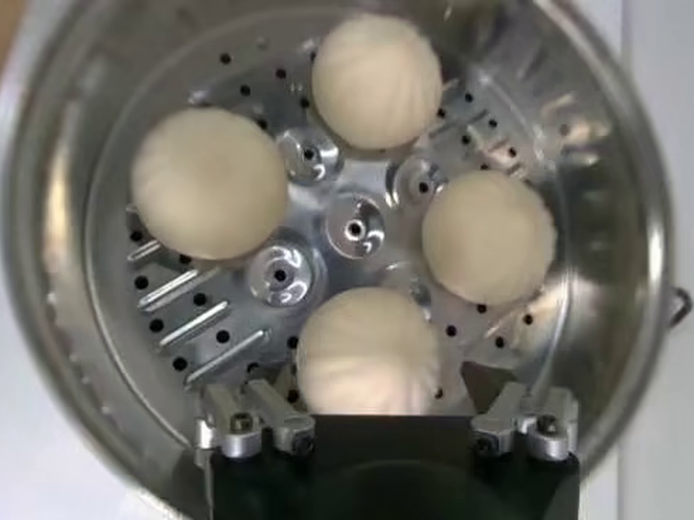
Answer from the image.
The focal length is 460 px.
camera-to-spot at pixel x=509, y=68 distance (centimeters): 27.3
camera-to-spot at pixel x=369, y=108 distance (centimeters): 24.5
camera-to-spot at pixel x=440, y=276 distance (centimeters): 25.9
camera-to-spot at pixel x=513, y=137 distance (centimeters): 28.0
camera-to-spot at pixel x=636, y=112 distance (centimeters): 23.6
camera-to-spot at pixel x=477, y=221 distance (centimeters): 24.1
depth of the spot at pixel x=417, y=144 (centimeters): 27.5
